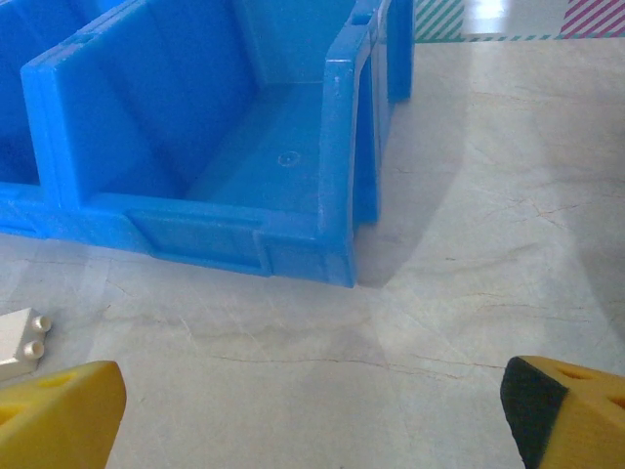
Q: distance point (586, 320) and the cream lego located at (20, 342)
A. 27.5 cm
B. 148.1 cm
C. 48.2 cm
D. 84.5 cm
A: A.
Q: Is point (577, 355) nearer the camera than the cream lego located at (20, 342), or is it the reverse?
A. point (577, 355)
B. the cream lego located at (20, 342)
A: A.
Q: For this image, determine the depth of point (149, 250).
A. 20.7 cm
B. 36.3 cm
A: A.
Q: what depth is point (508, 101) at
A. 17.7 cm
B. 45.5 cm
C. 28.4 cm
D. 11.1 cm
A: C.
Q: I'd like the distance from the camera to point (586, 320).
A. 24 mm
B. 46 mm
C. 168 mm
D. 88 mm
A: C.
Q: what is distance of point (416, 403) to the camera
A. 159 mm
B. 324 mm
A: A.
